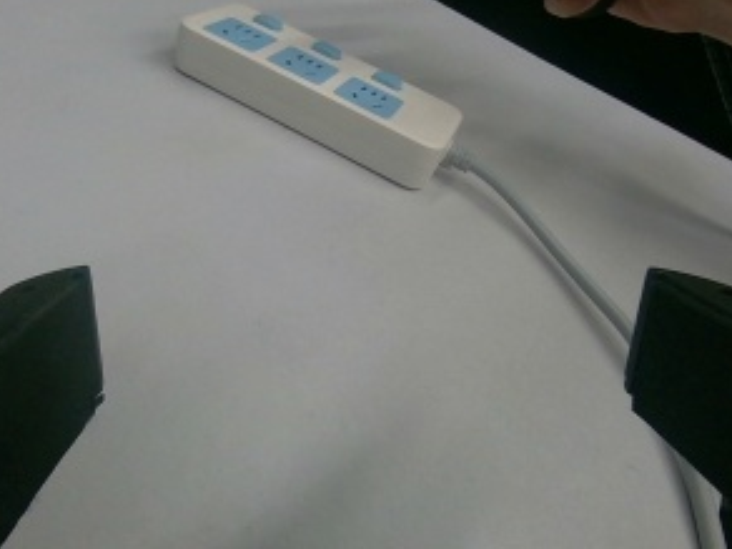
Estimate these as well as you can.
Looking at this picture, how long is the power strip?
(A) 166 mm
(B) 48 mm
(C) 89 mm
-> A
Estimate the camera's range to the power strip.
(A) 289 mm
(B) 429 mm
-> A
